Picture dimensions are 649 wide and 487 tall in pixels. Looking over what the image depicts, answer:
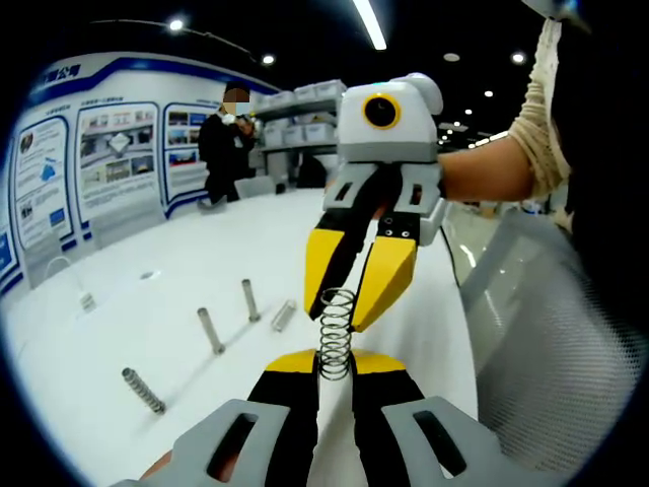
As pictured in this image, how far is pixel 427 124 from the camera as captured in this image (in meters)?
0.124

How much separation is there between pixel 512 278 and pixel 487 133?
21.225ft

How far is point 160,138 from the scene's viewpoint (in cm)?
145.2

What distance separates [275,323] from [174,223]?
2.907ft

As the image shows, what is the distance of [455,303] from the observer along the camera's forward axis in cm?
27.3

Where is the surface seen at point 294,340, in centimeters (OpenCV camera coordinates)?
(-3.9, 10.4, 22.7)

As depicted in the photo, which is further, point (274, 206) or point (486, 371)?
point (274, 206)

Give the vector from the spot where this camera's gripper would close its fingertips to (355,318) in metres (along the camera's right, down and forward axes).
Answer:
(0.007, -0.030, -0.029)

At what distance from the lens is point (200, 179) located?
2.085 meters

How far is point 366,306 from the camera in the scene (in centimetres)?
8.8

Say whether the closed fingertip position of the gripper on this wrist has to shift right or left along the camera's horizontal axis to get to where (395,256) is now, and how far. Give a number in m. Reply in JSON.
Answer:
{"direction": "right", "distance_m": 0.027}

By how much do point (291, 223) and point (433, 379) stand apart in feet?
2.043

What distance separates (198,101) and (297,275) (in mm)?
2651

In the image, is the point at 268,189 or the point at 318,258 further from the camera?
the point at 268,189

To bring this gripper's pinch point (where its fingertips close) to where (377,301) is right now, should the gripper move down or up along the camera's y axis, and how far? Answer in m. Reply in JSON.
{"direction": "up", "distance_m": 0.036}

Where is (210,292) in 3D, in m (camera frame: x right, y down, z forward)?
(-0.196, 0.072, 0.312)

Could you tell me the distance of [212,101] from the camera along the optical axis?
1902 millimetres

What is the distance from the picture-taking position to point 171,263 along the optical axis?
0.415 meters

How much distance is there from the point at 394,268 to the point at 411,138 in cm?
9.9

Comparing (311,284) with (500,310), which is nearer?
(311,284)

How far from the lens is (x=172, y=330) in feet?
0.719

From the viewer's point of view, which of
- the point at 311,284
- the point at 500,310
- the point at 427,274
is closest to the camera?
the point at 311,284

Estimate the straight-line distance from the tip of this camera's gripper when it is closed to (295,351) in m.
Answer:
0.116

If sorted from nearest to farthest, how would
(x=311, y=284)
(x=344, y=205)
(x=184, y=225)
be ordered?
(x=311, y=284) → (x=344, y=205) → (x=184, y=225)

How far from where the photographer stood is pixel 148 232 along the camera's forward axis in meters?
0.701

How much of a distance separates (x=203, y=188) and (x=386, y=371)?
2.679 metres

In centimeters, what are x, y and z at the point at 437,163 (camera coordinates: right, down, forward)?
(8.3, -6.5, 14.1)
